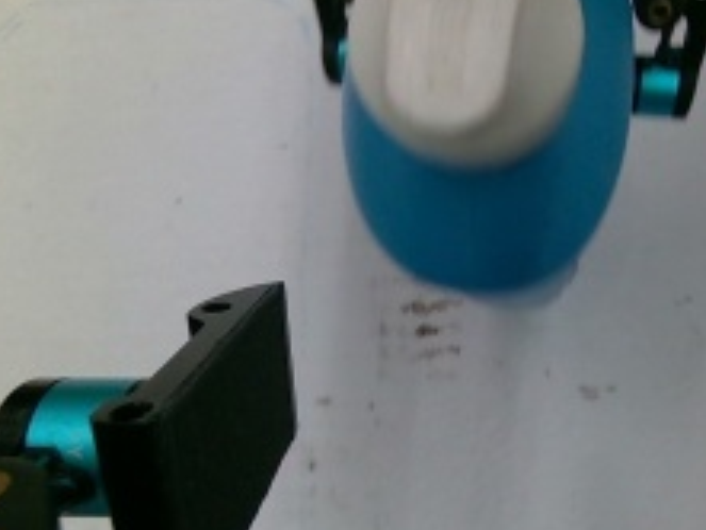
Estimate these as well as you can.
point [522, 407] distance from lens (m): 0.308
sensor-to-point [78, 231] distance (m): 0.385
farther from camera (point [359, 241] vs point [59, 75]): point [59, 75]
depth of point [554, 512] (m): 0.300
